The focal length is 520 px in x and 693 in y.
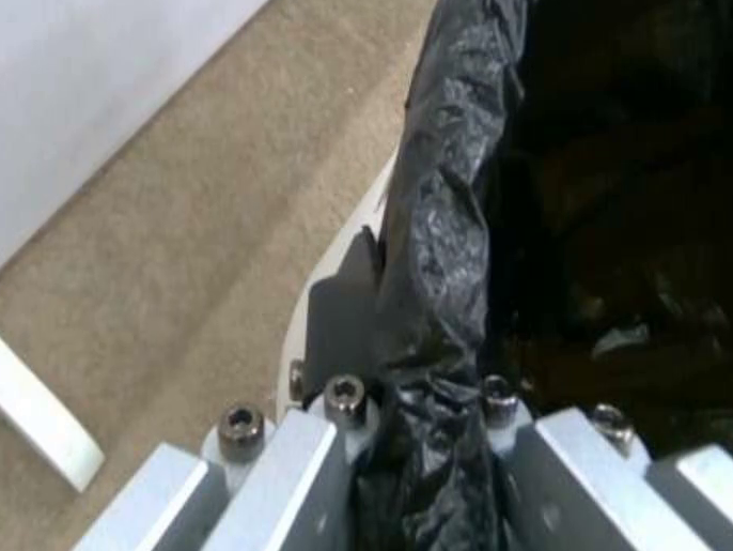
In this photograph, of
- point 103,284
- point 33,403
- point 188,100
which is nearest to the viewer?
point 33,403

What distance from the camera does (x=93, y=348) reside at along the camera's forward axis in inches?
15.49

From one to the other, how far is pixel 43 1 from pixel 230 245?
20.5cm

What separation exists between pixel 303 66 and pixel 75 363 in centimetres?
31.6

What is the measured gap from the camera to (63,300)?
0.398 m

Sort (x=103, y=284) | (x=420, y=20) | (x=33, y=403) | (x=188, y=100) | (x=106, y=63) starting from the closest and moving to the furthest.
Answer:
(x=33, y=403), (x=106, y=63), (x=103, y=284), (x=188, y=100), (x=420, y=20)

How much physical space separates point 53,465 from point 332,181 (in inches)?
11.80

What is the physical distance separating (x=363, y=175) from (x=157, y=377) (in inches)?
9.71

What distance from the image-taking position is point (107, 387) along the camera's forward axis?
387 mm

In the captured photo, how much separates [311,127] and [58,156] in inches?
9.38

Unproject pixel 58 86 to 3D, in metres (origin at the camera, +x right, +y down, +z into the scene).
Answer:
(-0.206, -0.095, 0.335)

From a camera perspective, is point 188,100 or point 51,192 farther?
point 188,100

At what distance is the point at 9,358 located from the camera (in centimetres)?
32.4

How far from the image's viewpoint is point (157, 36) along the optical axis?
405 mm

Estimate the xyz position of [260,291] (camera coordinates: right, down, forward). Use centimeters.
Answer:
(-9.3, 1.1, 45.1)

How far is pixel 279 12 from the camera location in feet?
1.861

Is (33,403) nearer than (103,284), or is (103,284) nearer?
(33,403)

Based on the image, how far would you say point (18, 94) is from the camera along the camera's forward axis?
30.9 centimetres

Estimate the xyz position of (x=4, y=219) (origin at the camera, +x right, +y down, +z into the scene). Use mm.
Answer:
(-256, -29, 352)

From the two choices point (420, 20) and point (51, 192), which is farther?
point (420, 20)

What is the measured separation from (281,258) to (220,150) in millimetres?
101

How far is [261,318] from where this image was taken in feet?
1.453

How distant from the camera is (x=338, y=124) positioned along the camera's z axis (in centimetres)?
54.1
